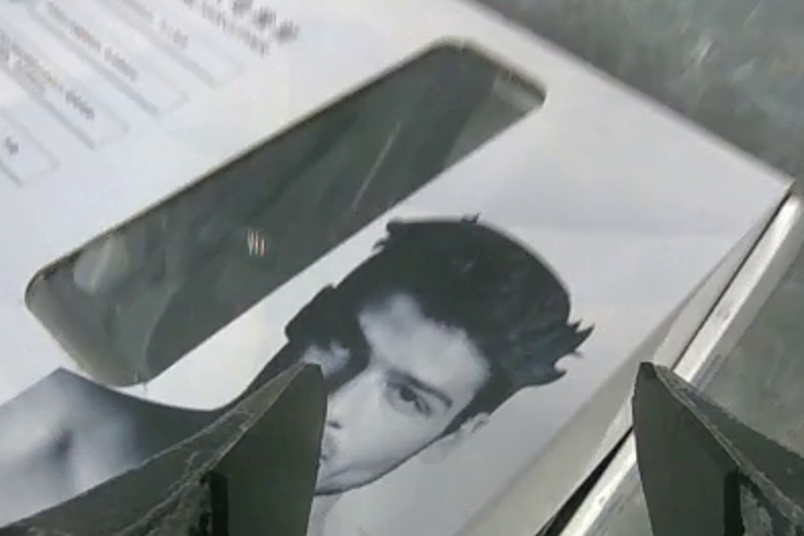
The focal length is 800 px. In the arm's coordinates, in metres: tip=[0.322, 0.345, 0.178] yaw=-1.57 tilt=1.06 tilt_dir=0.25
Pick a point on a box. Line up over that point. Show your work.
Box: at (176, 150)
Where the gripper would land: (553, 385)
Gap right in the picture: about -0.104 m
Gap up in the picture: about 0.065 m
Picture right, in the arm's axes = (cos(yaw), sin(yaw)) = (cos(-1.57), sin(-1.57)) = (0.001, -1.000)
Picture up, in the arm's axes = (-sin(yaw), cos(yaw)) = (1.000, 0.001)
Move = gap right * picture right + gap up * picture up = -0.104 * (0.001, -1.000) + 0.065 * (1.000, 0.001) = (0.065, 0.104) m
New position = tip + move = (0.322, 0.345) + (0.065, 0.104) = (0.387, 0.449) m
Length of the move = sqrt(0.065^2 + 0.104^2) = 0.123 m
Lined up to begin with (within 0.02 m)? 0.123 >= 0.02, so no
